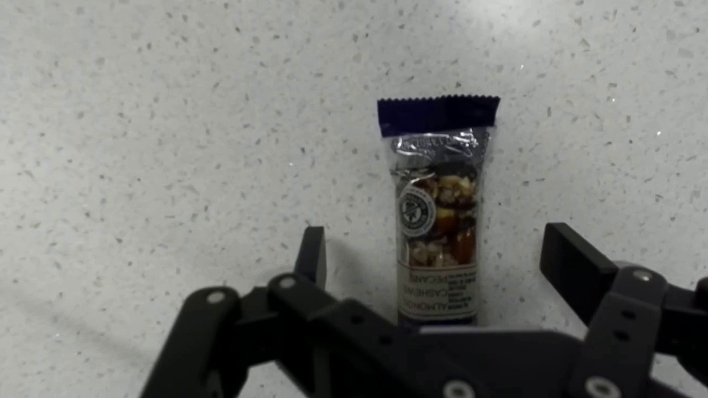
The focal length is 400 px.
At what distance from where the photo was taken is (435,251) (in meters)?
0.162

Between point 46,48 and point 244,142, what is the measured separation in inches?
3.42

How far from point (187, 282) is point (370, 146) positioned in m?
0.106

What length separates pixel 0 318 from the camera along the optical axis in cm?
19.4

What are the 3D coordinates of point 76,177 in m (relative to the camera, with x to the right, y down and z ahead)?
(-0.123, -0.008, 0.177)

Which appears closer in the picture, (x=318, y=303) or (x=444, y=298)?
(x=318, y=303)

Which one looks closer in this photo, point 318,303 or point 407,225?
point 318,303

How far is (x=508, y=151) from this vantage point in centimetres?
17.0

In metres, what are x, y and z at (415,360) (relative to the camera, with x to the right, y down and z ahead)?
(0.011, 0.031, 0.076)

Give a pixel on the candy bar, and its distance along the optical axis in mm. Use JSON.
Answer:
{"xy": [437, 215], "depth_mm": 159}

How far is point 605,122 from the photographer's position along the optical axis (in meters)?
0.167

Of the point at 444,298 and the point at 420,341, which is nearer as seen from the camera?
the point at 420,341

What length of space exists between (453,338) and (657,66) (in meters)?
0.146

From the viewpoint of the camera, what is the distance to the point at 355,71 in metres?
0.164

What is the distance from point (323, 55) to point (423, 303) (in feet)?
0.360

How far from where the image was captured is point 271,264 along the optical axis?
185 millimetres

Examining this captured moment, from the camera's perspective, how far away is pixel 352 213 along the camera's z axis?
0.585 feet

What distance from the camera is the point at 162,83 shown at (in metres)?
0.167
